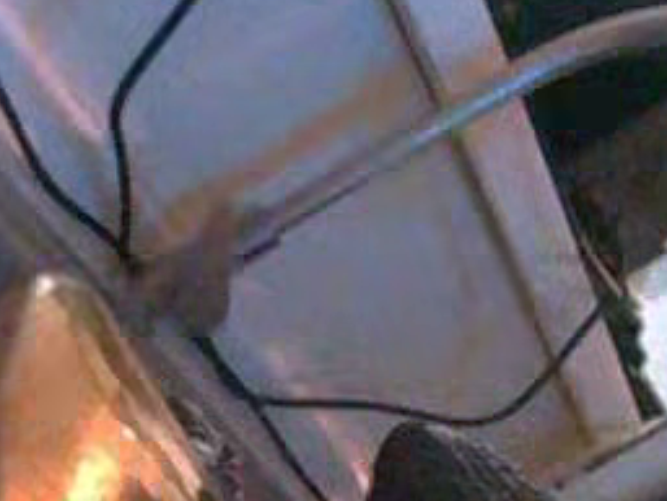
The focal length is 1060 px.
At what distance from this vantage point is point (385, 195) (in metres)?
0.641

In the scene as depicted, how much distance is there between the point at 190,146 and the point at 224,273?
0.087 meters

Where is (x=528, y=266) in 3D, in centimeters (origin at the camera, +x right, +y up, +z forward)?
(11.8, -1.2, 66.4)

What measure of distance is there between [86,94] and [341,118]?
139 mm

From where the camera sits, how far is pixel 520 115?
0.584m

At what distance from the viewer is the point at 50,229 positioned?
505 millimetres

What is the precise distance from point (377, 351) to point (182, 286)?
0.709ft

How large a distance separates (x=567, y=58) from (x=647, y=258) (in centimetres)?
26.4

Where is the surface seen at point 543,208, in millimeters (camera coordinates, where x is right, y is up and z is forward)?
(121, 21, 633)

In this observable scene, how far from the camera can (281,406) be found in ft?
2.300

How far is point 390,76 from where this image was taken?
22.84 inches

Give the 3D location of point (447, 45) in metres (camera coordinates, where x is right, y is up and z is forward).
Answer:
(0.057, 0.101, 0.558)

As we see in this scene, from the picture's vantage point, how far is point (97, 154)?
54.9cm

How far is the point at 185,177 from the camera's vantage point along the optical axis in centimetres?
58.7

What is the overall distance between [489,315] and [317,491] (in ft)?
0.562

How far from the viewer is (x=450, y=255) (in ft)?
2.192

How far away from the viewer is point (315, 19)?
0.548 metres

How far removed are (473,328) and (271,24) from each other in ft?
0.868
